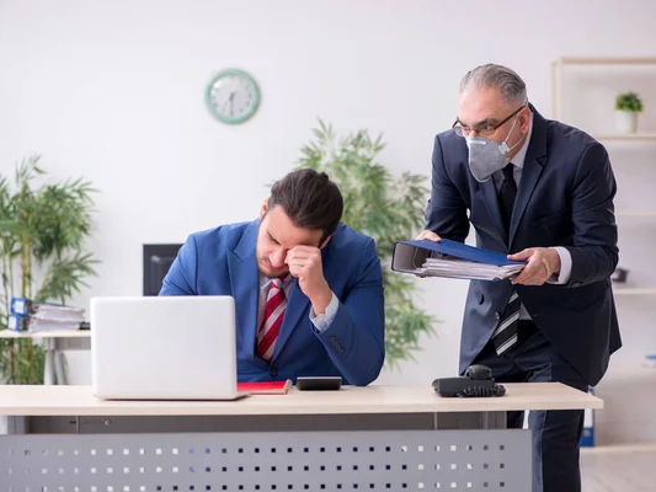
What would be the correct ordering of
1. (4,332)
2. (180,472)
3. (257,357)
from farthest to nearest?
(4,332) > (257,357) > (180,472)

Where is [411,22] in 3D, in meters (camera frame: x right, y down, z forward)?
(0.52, -1.40, 5.93)

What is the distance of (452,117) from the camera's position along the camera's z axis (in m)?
5.93

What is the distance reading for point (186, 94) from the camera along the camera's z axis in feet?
19.3

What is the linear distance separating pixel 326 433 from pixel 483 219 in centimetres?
87

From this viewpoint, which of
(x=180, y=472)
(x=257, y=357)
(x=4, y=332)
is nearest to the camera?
(x=180, y=472)

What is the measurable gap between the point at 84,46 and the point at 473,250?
4099mm

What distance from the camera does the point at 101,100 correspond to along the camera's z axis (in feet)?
19.2

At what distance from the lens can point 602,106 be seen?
5.98 m

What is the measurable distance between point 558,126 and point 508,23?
3.44 metres

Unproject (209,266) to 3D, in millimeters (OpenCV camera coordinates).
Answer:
(-332, 57, 2660)

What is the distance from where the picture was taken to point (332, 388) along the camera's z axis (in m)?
2.42

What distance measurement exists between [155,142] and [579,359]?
3.81 m

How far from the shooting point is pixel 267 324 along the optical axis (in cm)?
265

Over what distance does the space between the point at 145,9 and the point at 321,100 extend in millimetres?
1222

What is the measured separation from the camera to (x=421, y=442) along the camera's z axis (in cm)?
223

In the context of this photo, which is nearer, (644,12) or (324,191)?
(324,191)

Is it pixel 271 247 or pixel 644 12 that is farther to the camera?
pixel 644 12

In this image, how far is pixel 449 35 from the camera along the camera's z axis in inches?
233

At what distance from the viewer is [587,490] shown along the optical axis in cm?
466

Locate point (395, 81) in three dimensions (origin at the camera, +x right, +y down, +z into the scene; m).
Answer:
(0.42, -1.03, 5.93)

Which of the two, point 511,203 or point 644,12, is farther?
point 644,12

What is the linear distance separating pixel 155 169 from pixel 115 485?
12.6ft
